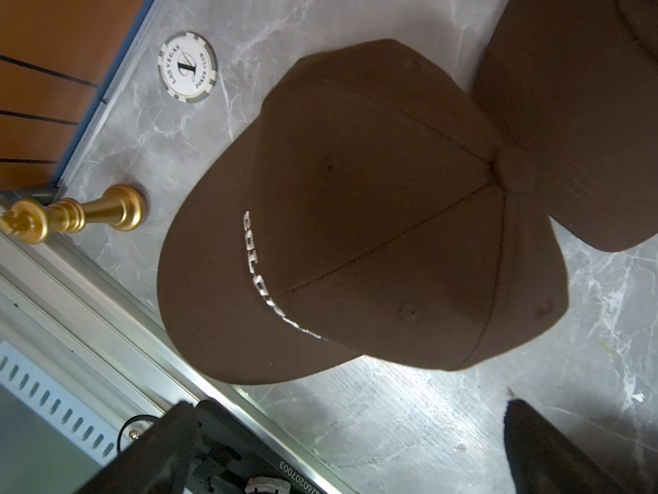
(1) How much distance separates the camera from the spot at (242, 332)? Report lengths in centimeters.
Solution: The depth is 21.7 cm.
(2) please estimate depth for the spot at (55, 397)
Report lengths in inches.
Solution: Depth: 11.5 in.
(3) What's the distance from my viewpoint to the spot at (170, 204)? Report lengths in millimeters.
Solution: Its depth is about 238 mm.
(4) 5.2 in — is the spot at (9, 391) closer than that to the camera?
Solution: No.
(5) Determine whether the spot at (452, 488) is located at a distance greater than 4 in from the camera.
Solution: Yes.
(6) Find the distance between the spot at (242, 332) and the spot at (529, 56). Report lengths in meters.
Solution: ~0.231 m
